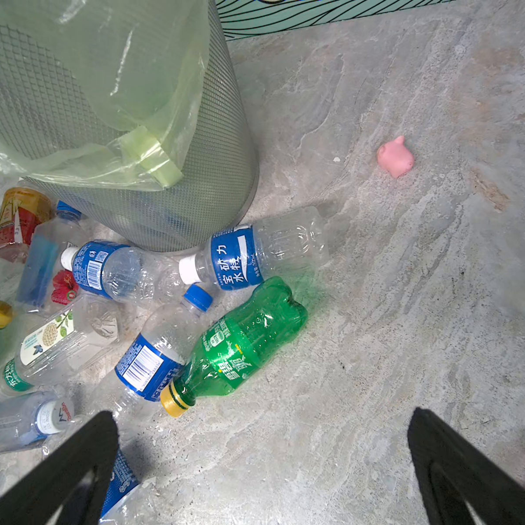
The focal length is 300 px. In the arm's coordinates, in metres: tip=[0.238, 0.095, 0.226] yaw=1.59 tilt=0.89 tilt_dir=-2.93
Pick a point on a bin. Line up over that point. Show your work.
Bin: at (125, 159)
Going straight down, the gripper lands at: (309, 404)
Gap right in the picture ≈ -0.105 m
Gap up in the picture ≈ 0.152 m
Picture right, in the arm's axes = (cos(yaw), sin(yaw)) = (cos(1.59), sin(1.59)) = (-0.019, 1.000)
Picture up, in the arm's axes = (-sin(yaw), cos(yaw)) = (-1.000, -0.019)
Move = gap right × picture right + gap up × picture up = -0.105 × (-0.019, 1.000) + 0.152 × (-1.000, -0.019) = (-0.150, -0.108) m
Goal = tip + move = (0.238, 0.095) + (-0.150, -0.108) = (0.088, -0.013) m
Length of the move = √((-0.150)² + (-0.108)²) = 0.185 m
Lined up to begin with (within 0.02 m)? 0.185 ≥ 0.02, so no
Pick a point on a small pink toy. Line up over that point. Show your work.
Small pink toy: at (394, 156)
Going straight down, the gripper lands at: (309, 404)
Gap right in the picture ≈ 0.114 m
Gap up in the picture ≈ 0.241 m
Picture right, in the arm's axes = (cos(yaw), sin(yaw)) = (cos(1.59), sin(1.59)) = (-0.019, 1.000)
Picture up, in the arm's axes = (-sin(yaw), cos(yaw)) = (-1.000, -0.019)
Move = gap right × picture right + gap up × picture up = 0.114 × (-0.019, 1.000) + 0.241 × (-1.000, -0.019) = (-0.243, 0.109) m
Goal = tip + move = (0.238, 0.095) + (-0.243, 0.109) = (-0.005, 0.204) m
Length of the move = √((-0.243)² + 0.109²) = 0.266 m
Lined up to begin with (within 0.02 m)? 0.266 ≥ 0.02, so no
